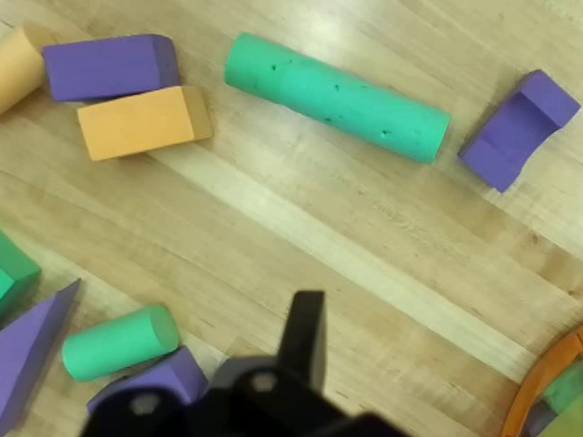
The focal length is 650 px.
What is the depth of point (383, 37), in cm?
46.1
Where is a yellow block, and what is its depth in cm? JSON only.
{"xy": [151, 120], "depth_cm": 44.8}
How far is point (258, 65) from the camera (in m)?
0.44
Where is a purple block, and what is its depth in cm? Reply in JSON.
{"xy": [99, 69], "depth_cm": 44.3}
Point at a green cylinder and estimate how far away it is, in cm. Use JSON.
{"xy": [268, 72], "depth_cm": 44.2}
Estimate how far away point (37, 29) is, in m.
0.46
